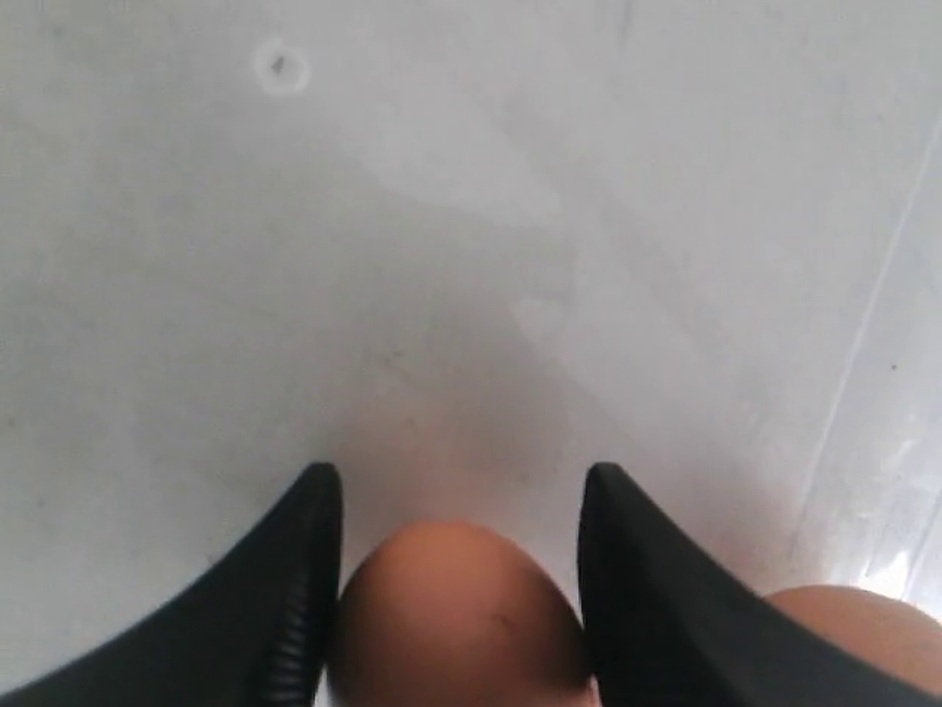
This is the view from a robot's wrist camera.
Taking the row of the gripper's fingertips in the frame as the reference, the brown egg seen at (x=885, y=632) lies below it.
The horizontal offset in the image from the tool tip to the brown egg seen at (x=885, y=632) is 0.08 m right.
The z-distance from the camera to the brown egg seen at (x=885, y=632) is 0.13 m.
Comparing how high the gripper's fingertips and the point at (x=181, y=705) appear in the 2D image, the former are higher.
